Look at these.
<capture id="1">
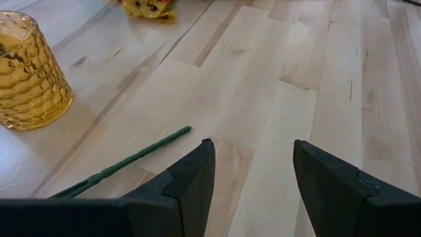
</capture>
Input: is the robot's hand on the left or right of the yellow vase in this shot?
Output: right
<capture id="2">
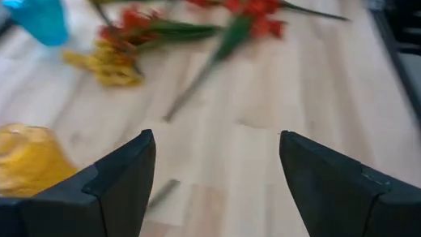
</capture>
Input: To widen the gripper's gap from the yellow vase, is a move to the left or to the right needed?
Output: right
